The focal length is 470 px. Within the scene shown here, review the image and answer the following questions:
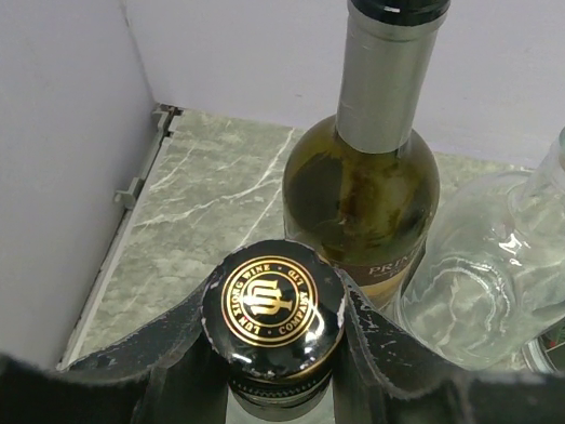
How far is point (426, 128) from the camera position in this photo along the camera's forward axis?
1.445 ft

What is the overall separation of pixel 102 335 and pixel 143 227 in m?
0.099

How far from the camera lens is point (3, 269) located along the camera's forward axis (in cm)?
32.1

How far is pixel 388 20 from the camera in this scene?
0.127 metres

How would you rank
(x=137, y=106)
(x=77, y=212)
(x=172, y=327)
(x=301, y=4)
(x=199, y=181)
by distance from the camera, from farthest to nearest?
(x=137, y=106) → (x=199, y=181) → (x=77, y=212) → (x=301, y=4) → (x=172, y=327)

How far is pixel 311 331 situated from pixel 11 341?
1.064 feet

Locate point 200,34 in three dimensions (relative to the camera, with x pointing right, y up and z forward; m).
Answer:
(-0.072, 0.158, 0.421)

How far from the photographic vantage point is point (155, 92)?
498 millimetres

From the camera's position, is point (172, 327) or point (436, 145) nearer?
point (172, 327)

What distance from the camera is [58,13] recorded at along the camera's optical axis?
335mm

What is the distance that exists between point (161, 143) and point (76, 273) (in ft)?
0.524

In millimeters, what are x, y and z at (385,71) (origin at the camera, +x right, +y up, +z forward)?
(32, 43, 144)

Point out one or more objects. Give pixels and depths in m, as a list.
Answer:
- black-capped bottle [272, 302]: 0.097 m

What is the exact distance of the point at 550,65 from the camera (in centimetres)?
35.4

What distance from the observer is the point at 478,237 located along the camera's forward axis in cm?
24.0

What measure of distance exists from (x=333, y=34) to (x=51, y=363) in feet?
1.176

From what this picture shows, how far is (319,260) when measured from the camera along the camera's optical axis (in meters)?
0.105

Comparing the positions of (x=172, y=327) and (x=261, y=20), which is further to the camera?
(x=261, y=20)
